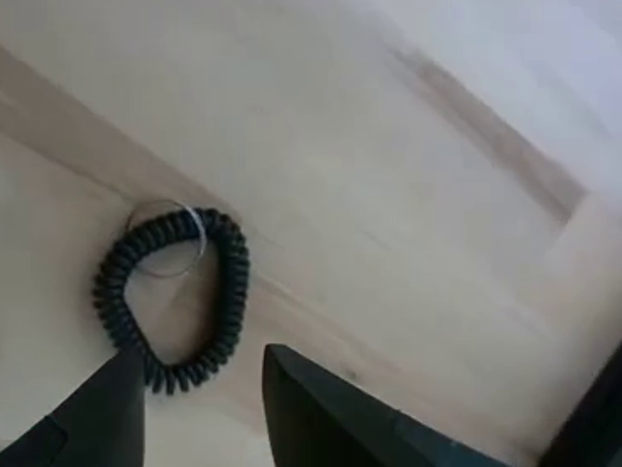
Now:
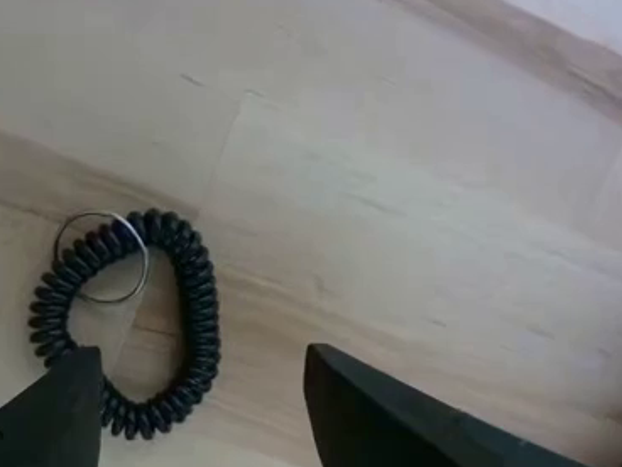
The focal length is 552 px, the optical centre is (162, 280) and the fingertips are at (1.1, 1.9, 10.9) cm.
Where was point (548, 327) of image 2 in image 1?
[481, 364]
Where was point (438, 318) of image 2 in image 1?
[401, 340]
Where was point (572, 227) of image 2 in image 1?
[508, 291]
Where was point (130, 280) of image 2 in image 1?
[182, 262]
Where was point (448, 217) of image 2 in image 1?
[423, 263]
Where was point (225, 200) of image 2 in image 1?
[264, 215]
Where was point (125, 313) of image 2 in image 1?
[170, 288]
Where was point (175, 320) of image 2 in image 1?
[209, 302]
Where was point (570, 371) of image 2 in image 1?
[492, 401]
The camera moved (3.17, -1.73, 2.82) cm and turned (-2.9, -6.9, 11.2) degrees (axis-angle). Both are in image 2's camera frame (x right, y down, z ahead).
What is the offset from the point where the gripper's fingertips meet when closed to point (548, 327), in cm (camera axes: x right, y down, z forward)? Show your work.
Same point in image 1: (481, 364)
Lens distortion: small
Without the rotation = (481, 364) rotated by (2.9, 6.9, -11.2) degrees = (584, 266)
Disparity in y = 266 - 327 = -61 px
Pixels from centre = 266 - 280 = -14 px
Depth = (focal length · move down - pixels from centre · move ahead) / disparity = (552 · (-1.73) - (-14) · 2.82) / (-61) = (-954.96 - (-39.48)) / (-61) = -915.48 / (-61) = 15.0 cm
Right of the camera = (x - centre x) · depth / focal length = (548 - 162) · 15.0 / 552 = 10.5 cm
Down from the camera = (y - centre y) · depth / focal length = (327 - 280) · 15.0 / 552 = 1.3 cm
Offset = (right, down, depth) - fingertips = (10.5, 1.3, 15.0) - (1.1, 1.9, 10.9) = (9.4, -0.6, 4.1) cm
If I closed now, would that point be between the fingertips? no
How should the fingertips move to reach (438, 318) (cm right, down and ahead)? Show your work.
Same point in image 1: (401, 340)
Lens distortion: small
Without the rotation = (401, 340) rotated by (2.9, 6.9, -11.2) degrees = (489, 258)
Disparity in y = 258 - 318 = -60 px
Pixels from centre = 258 - 280 = -22 px
Depth = (focal length · move down - pixels from centre · move ahead) / disparity = (552 · (-1.73) - (-22) · 2.82) / (-60) = (-954.96 - (-62.04)) / (-60) = -892.92 / (-60) = 14.9 cm
Right of the camera = (x - centre x) · depth / focal length = (438 - 162) · 14.9 / 552 = 7.5 cm
Down from the camera = (y - centre y) · depth / focal length = (318 - 280) · 14.9 / 552 = 1.0 cm
Offset = (right, down, depth) - fingertips = (7.5, 1.0, 14.9) - (1.1, 1.9, 10.9) = (6.4, -0.9, 4.0) cm
If I closed now, would that point be between the fingertips? no
